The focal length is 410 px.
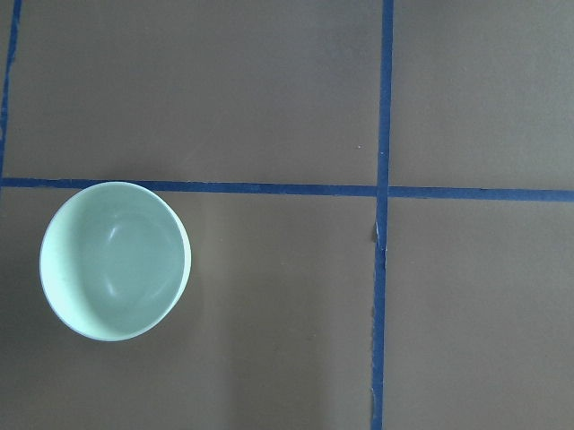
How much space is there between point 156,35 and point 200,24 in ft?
0.156

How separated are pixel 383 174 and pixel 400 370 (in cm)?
17.7

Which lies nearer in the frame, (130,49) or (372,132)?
(372,132)

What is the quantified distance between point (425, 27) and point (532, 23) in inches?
3.72

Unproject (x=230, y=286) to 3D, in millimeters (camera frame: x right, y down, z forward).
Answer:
(-56, 70, 397)

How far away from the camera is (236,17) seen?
41.6 centimetres

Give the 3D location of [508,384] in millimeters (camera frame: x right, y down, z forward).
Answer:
(189, 148, 356)

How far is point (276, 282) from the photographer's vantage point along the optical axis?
0.390 meters

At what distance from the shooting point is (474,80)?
379 mm

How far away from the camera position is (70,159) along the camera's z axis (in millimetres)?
430

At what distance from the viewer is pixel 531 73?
1.224 feet

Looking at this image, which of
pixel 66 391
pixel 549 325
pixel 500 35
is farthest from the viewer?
pixel 66 391

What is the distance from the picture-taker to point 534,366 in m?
0.354

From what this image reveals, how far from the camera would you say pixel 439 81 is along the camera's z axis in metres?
0.384

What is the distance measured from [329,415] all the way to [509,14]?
0.402 m

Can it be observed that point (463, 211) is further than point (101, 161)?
No

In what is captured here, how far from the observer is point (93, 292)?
1.309 ft

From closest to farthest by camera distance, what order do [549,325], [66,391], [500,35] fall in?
[549,325] < [500,35] < [66,391]

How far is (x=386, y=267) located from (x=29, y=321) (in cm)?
36.2

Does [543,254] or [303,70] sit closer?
[543,254]

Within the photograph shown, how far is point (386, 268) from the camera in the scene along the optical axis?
1.238 ft

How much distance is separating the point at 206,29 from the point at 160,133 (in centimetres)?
11.6

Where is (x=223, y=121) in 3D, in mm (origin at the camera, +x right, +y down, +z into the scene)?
(-64, -91, 410)
